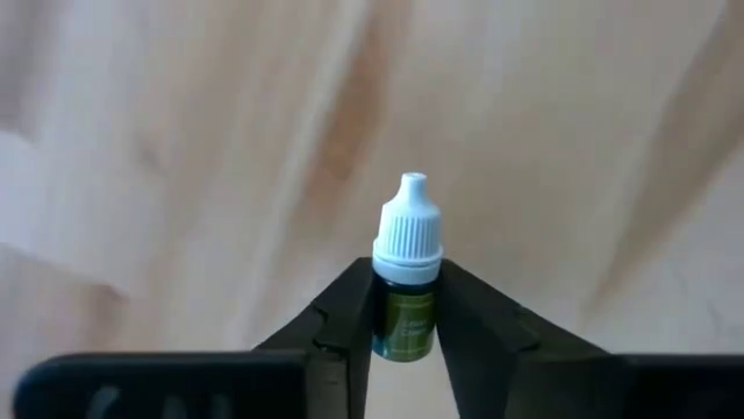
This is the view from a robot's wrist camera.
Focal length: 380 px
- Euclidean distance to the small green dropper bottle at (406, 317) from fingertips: 0.017 m
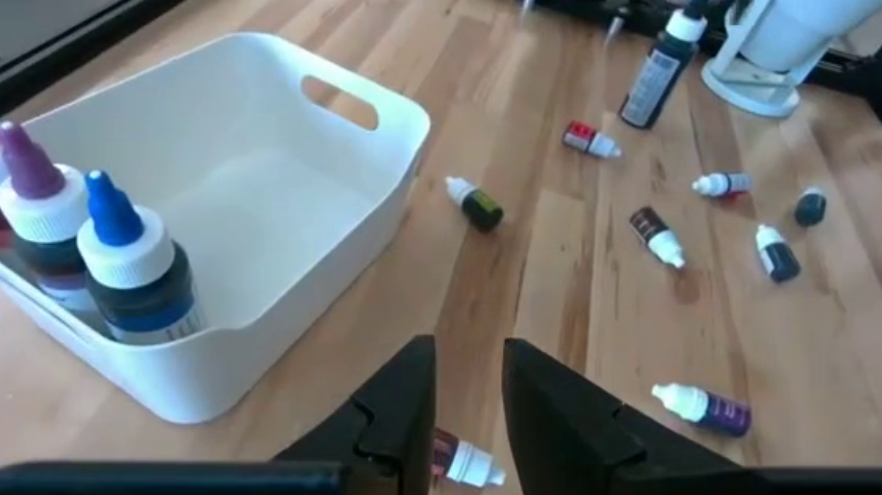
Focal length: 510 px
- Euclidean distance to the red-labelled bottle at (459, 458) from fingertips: 0.135 m
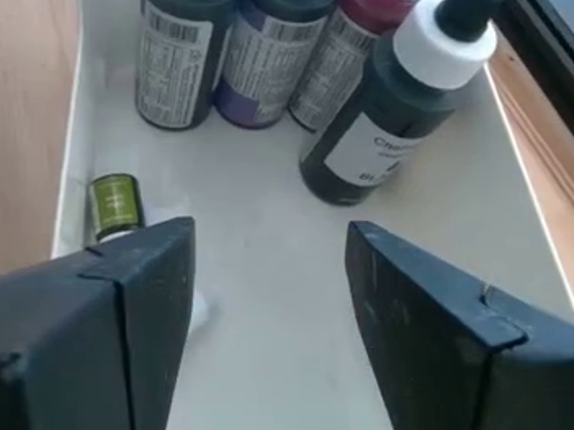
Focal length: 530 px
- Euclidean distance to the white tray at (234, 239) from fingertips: 0.106 m
